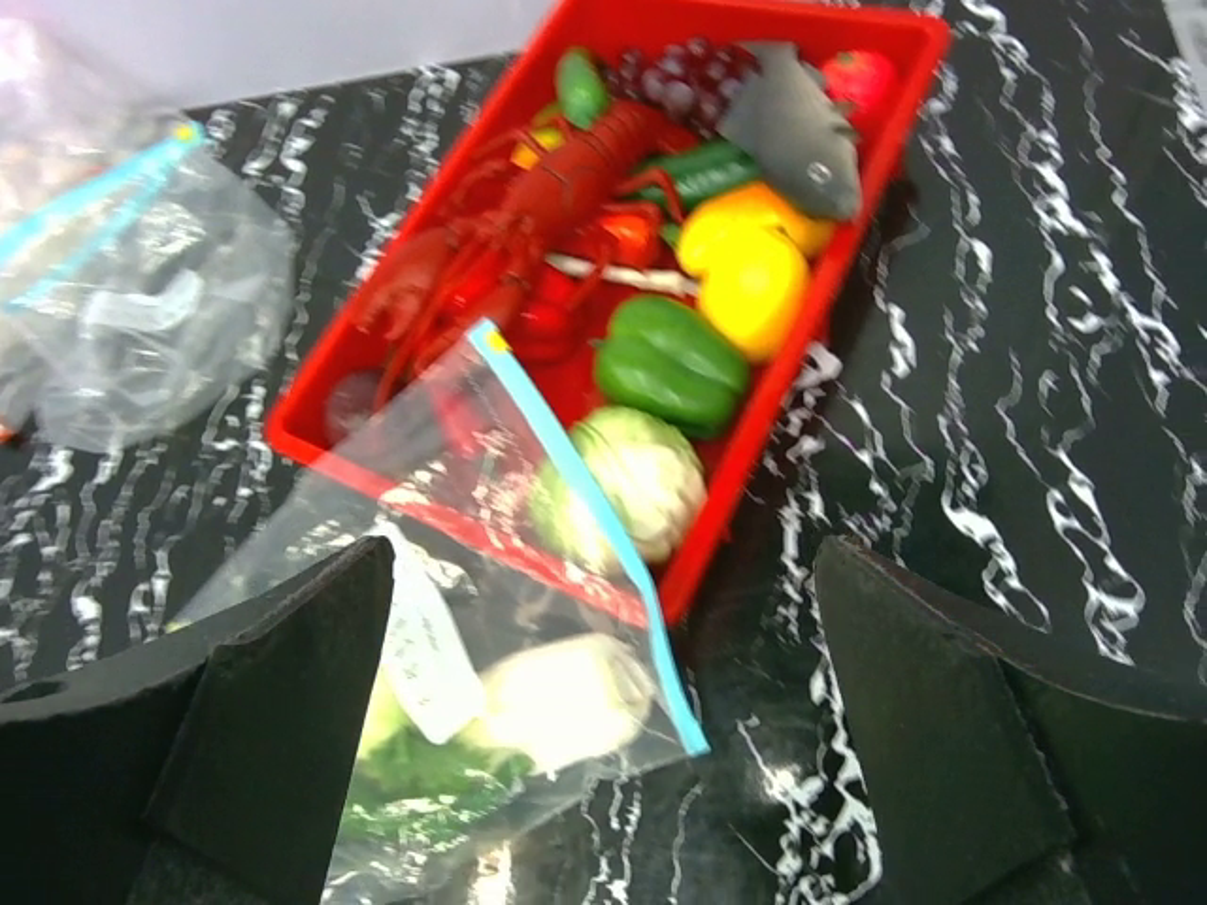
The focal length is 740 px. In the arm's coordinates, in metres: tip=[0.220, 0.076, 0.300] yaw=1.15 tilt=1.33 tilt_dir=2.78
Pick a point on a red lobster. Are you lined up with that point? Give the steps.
Red lobster: at (555, 197)
Where the gripper would land if lowered straight down: (741, 722)
Offset right in the image ≈ -0.082 m
Offset up in the image ≈ 0.311 m
Image right, in the arm's axes = (cos(yaw), sin(yaw)) = (cos(1.15), sin(1.15)) = (0.408, 0.913)
Image up, in the arm's axes = (-sin(yaw), cos(yaw)) = (-0.913, 0.408)
Move = offset right × image right + offset up × image up = -0.082 × (0.408, 0.913) + 0.311 × (-0.913, 0.408) = (-0.317, 0.052) m
New position = tip + move = (0.220, 0.076) + (-0.317, 0.052) = (-0.097, 0.128) m
Distance to move = √((-0.317)² + 0.052²) = 0.321 m
Lined up (within 0.02 m)? 0.321 ≥ 0.02, so no
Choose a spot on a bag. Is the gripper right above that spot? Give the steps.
Bag: at (525, 689)
Where the gripper would land if lowered straight down: (741, 722)
Offset right in the image ≈ -0.097 m
Offset up in the image ≈ 0.010 m
Image right, in the arm's axes = (cos(yaw), sin(yaw)) = (cos(1.15), sin(1.15)) = (0.408, 0.913)
Image up, in the arm's axes = (-sin(yaw), cos(yaw)) = (-0.913, 0.408)
Move = offset right × image right + offset up × image up = -0.097 × (0.408, 0.913) + 0.010 × (-0.913, 0.408) = (-0.049, -0.084) m
New position = tip + move = (0.220, 0.076) + (-0.049, -0.084) = (0.171, -0.008) m
Distance to move = √((-0.049)² + (-0.084)²) = 0.097 m
Lined up (within 0.02 m)? 0.097 ≥ 0.02, so no
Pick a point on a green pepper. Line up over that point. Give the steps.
Green pepper: at (664, 362)
Where the gripper would land if lowered straight down: (741, 722)
Offset right in the image ≈ -0.021 m
Offset up in the image ≈ 0.189 m
Image right, in the arm's axes = (cos(yaw), sin(yaw)) = (cos(1.15), sin(1.15)) = (0.408, 0.913)
Image up, in the arm's axes = (-sin(yaw), cos(yaw)) = (-0.913, 0.408)
Move = offset right × image right + offset up × image up = -0.021 × (0.408, 0.913) + 0.189 × (-0.913, 0.408) = (-0.181, 0.058) m
New position = tip + move = (0.220, 0.076) + (-0.181, 0.058) = (0.039, 0.134) m
Distance to move = √((-0.181)² + 0.058²) = 0.190 m
Lined up to begin with (within 0.02 m)? 0.190 ≥ 0.02, so no
